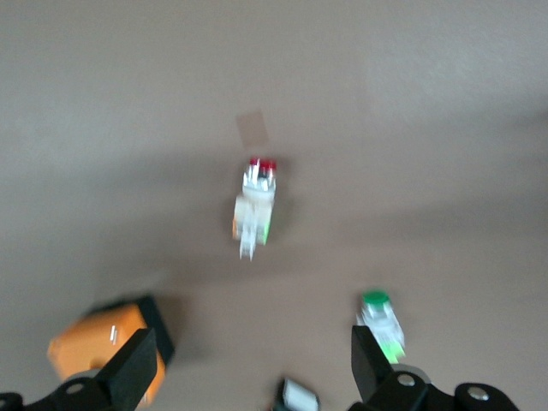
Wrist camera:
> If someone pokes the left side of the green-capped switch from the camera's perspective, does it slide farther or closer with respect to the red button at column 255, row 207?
farther
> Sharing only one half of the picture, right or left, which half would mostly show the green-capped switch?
right
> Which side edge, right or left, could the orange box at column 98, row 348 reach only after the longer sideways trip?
right
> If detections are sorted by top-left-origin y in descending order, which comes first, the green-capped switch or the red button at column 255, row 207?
the green-capped switch
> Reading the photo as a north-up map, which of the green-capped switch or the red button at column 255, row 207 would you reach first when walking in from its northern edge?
the red button
